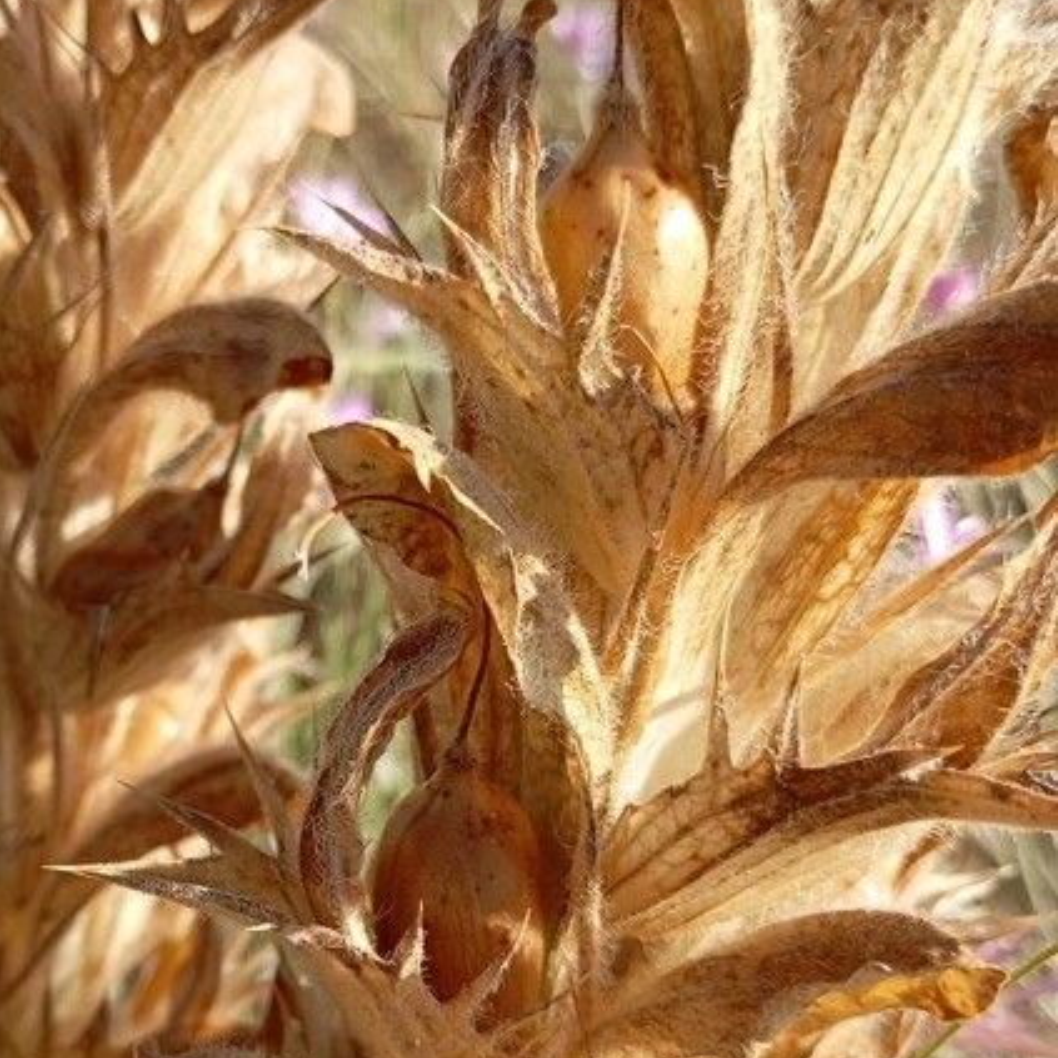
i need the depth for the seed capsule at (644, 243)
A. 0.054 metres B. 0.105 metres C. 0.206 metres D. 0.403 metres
C
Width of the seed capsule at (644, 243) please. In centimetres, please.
1.1 centimetres
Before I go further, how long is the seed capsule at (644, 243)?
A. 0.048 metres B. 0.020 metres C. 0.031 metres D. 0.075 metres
B
